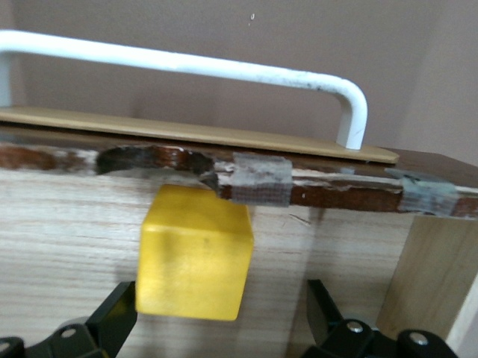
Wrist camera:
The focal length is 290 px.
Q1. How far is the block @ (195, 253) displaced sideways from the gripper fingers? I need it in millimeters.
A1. left 9 mm

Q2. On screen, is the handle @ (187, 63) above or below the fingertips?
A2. above

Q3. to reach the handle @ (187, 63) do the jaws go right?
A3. no

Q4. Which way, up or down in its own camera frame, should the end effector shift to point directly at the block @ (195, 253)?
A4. up

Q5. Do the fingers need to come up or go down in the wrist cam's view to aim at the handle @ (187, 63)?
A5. up

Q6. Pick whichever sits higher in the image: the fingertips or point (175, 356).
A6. the fingertips

